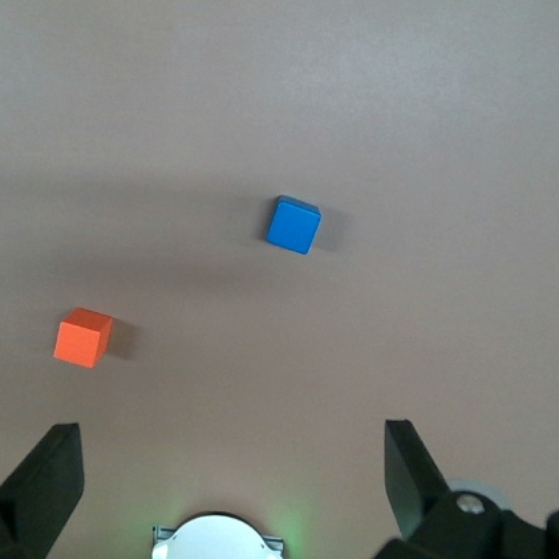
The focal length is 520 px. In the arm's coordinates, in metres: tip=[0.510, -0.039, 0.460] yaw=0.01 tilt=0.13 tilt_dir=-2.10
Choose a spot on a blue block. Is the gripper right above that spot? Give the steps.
Blue block: at (295, 223)
Spot straight below the gripper: (278, 212)
Gap right in the image ≈ 0.019 m
Gap up in the image ≈ -0.013 m
Image right, in the arm's axes = (cos(yaw), sin(yaw)) = (cos(0.01), sin(0.01)) = (1.000, 0.010)
Image up, in the arm's axes = (-sin(yaw), cos(yaw)) = (-0.010, 1.000)
Move = gap right × image right + gap up × image up = 0.019 × (1.000, 0.010) + (-0.013) × (-0.010, 1.000) = (0.019, -0.013) m
New position = tip + move = (0.510, -0.039) + (0.019, -0.013) = (0.529, -0.052) m
Distance to move = √(0.019² + (-0.013)²) = 0.023 m
Lined up (within 0.02 m)? 0.023 ≥ 0.02, so no
